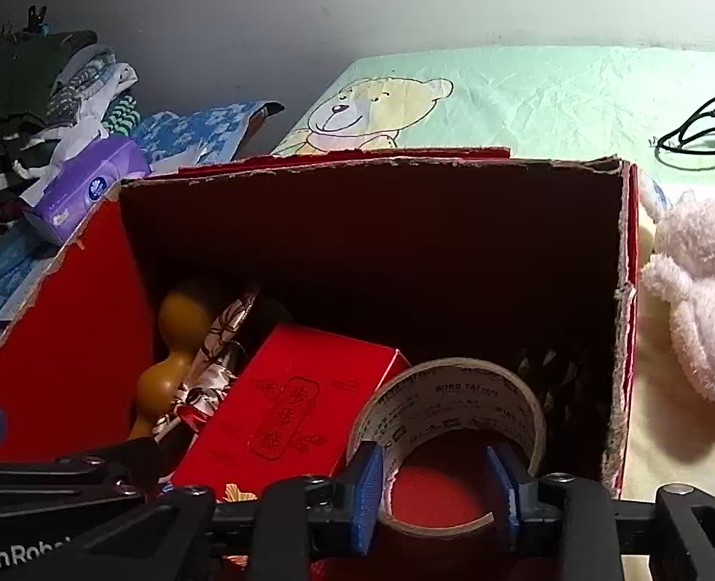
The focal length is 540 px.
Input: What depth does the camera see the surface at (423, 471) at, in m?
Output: 0.267 m
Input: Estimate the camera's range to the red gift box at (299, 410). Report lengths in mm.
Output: 263 mm
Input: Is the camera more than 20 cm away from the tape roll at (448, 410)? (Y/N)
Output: Y
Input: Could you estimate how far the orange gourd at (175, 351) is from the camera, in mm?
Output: 335 mm
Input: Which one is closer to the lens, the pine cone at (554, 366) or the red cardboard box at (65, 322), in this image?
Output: the pine cone
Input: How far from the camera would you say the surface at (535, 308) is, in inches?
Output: 10.4 in
